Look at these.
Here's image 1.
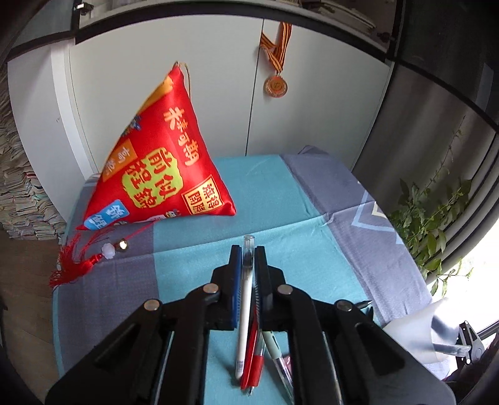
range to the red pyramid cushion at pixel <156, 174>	17.8 cm
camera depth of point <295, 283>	21.5 cm
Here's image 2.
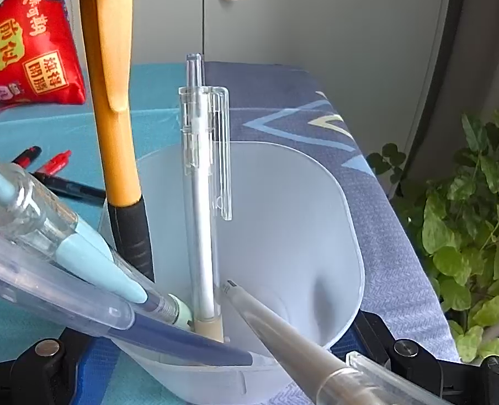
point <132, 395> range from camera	13.2 cm
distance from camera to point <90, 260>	6.5 cm
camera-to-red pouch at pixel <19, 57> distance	29.2 cm
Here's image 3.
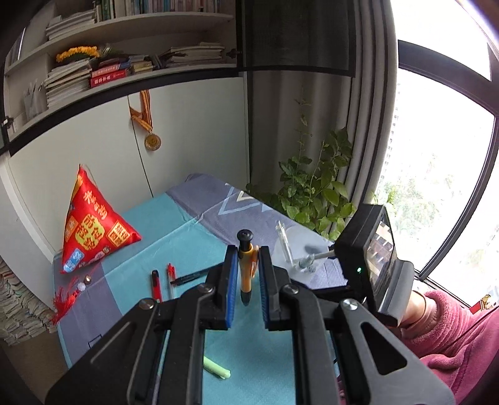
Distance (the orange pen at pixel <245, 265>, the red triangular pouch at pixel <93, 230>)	33.5 cm
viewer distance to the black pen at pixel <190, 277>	30.2 cm
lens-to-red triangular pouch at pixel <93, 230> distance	27.6 cm
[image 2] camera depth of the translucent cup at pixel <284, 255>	12.4 cm
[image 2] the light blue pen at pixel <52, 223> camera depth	5.8 cm
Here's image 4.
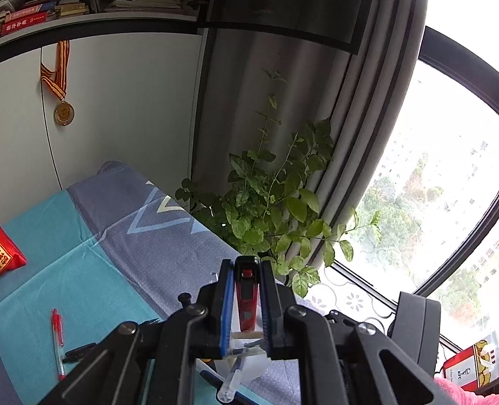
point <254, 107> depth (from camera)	69.9 cm
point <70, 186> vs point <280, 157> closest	point <70, 186>
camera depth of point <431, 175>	56.7 cm
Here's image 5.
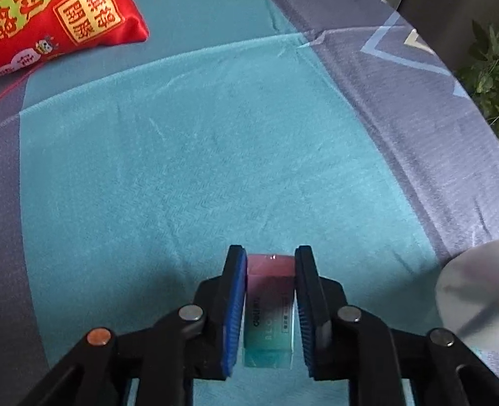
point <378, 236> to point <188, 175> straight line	12.3 cm
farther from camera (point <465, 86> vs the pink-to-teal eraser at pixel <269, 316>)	point <465, 86>
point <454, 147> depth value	20.9 cm
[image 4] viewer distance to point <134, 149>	66.1 cm
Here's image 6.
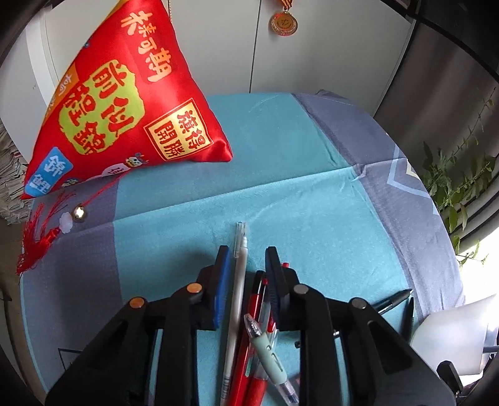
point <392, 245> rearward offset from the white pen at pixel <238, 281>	2.9 cm
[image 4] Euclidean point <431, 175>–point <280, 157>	53.2 cm
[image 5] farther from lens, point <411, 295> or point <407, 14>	point <407, 14>
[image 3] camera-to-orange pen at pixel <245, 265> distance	12.8 cm
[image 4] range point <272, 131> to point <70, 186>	57.0 cm
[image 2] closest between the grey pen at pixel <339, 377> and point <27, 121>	the grey pen at pixel <339, 377>
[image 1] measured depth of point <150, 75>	34.6 cm
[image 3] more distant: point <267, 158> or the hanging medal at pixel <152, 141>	point <267, 158>
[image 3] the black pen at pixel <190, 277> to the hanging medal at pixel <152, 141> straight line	52.2 cm
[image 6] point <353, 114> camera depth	27.0 cm
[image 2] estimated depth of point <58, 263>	6.1 cm
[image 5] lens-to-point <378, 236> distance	17.6 cm
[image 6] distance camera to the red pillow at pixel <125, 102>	9.3 cm
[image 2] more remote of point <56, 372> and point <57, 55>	point <57, 55>
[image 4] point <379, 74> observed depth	43.7 cm
